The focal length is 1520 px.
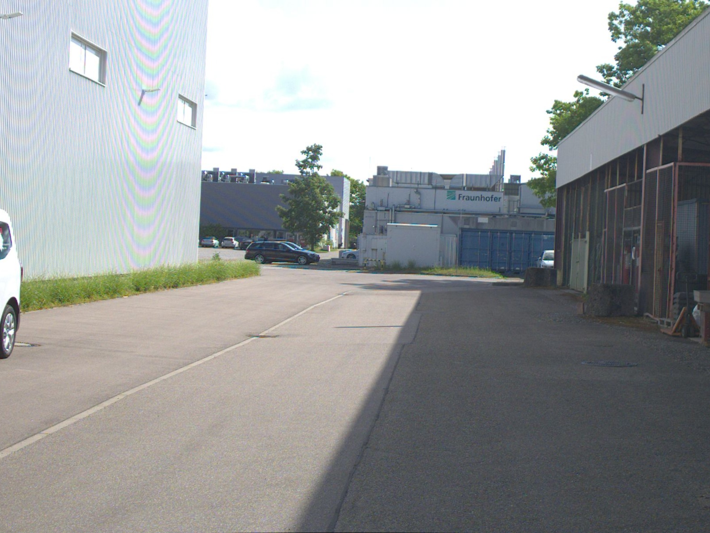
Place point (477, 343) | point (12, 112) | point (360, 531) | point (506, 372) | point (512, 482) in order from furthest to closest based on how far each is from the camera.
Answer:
1. point (12, 112)
2. point (477, 343)
3. point (506, 372)
4. point (512, 482)
5. point (360, 531)

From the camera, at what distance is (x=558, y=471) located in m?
10.4

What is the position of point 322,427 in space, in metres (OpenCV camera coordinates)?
(-0.27, 1.34, 12.72)

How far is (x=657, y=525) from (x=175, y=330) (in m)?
17.4

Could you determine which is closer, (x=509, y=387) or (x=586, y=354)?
(x=509, y=387)

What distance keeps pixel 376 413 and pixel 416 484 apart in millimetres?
4043

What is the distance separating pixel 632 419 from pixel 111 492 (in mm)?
5916

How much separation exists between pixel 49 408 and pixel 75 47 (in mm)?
26345

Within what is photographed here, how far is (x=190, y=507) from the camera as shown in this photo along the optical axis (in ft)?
29.1

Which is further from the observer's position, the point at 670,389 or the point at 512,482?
the point at 670,389

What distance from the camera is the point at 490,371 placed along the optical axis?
18.3 meters

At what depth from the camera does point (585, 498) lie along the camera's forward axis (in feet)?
30.8

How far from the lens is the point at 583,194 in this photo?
5771cm

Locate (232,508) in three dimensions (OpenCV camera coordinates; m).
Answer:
(-0.71, 1.39, 8.77)

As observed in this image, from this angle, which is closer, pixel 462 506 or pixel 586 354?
pixel 462 506

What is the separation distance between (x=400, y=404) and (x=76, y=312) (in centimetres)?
1415

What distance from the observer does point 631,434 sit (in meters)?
12.6

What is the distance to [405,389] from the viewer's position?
52.4 ft

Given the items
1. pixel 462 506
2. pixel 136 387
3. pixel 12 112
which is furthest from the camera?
pixel 12 112

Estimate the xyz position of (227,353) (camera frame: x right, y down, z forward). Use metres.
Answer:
(-1.79, 1.21, 21.33)

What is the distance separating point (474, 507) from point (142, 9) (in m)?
39.1

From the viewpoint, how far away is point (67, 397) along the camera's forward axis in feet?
47.5

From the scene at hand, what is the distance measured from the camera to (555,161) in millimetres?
70988
